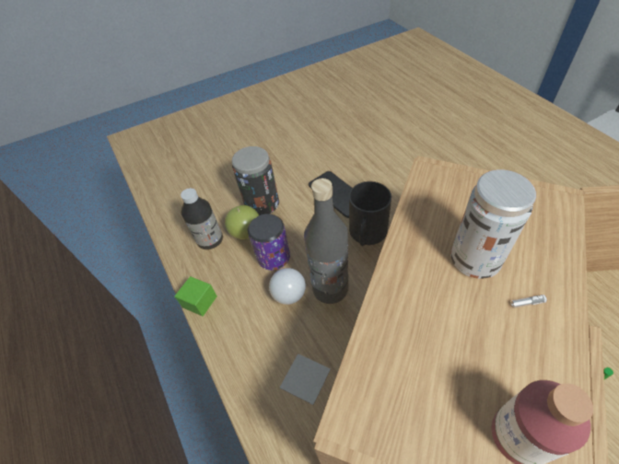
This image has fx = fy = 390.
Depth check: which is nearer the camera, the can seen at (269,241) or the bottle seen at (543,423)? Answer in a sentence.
Of the can seen at (269,241) and the bottle seen at (543,423), the camera is closer to the bottle.
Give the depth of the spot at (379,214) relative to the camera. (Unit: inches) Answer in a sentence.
Measured from the camera, the spot at (379,214) is 31.6 inches away.
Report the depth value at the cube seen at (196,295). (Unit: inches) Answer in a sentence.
Looking through the camera, the cube seen at (196,295) is about 30.7 inches away.
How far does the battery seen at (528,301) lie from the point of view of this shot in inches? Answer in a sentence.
The battery seen at (528,301) sits 18.9 inches from the camera.
